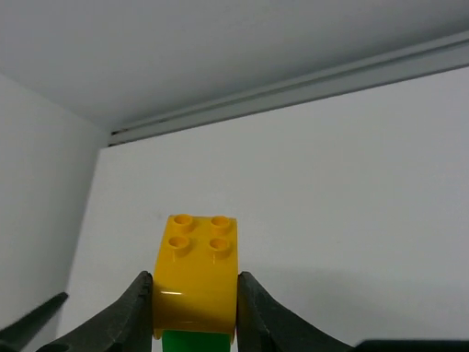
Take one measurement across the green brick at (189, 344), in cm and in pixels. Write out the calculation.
True size ≈ 2.7 cm
Endpoints: (161, 342), (229, 347)
Size in the image = √((229 − 161)² + (347 − 342)²) = 68 px
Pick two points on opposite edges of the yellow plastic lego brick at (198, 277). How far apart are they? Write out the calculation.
True size ≈ 3.1 cm
Endpoints: (153, 276), (236, 278)
Size in the image = √((236 − 153)² + (278 − 276)²) = 83 px
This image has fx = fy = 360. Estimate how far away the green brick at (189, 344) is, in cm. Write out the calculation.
Distance from the camera = focal length × true size ÷ size in the image = 360 × 2.7 ÷ 68 = 14.3 cm
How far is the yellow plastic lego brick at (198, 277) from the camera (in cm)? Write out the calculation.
Distance from the camera = focal length × true size ÷ size in the image = 360 × 3.1 ÷ 83 = 13.4 cm
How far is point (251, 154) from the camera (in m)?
0.505
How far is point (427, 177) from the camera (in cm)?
35.4
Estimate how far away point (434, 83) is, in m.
0.373
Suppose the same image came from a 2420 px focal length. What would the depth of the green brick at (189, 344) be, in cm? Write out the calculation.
Distance from the camera = focal length × true size ÷ size in the image = 2420 × 2.7 ÷ 68 = 96.1 cm
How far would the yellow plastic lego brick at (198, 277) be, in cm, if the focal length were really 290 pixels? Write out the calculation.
Distance from the camera = focal length × true size ÷ size in the image = 290 × 3.1 ÷ 83 = 10.8 cm
